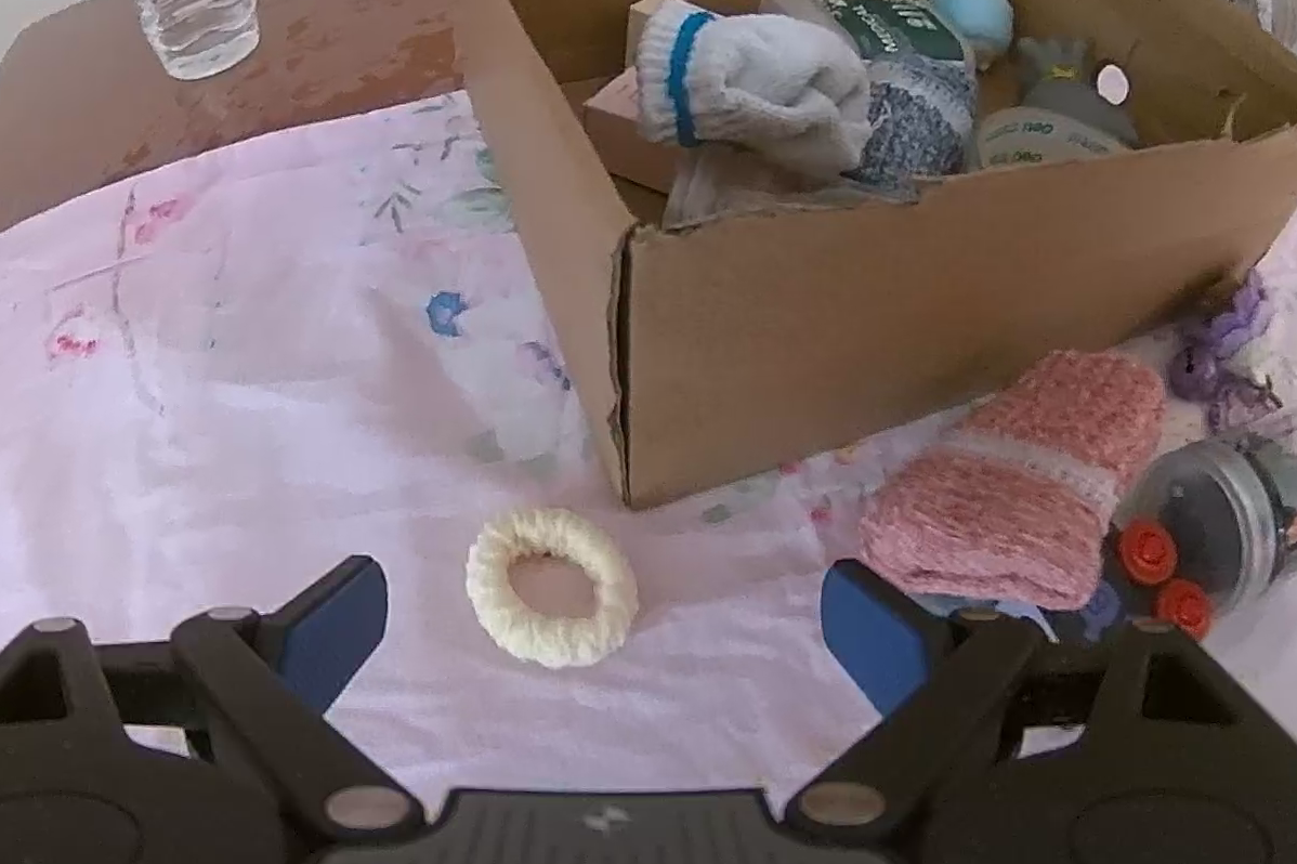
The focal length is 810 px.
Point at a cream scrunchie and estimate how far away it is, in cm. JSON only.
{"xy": [533, 635], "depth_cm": 19.6}
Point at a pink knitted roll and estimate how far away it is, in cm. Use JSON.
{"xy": [1007, 502], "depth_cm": 17.1}
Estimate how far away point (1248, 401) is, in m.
0.238
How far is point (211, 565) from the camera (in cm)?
21.5
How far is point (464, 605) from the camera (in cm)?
21.0
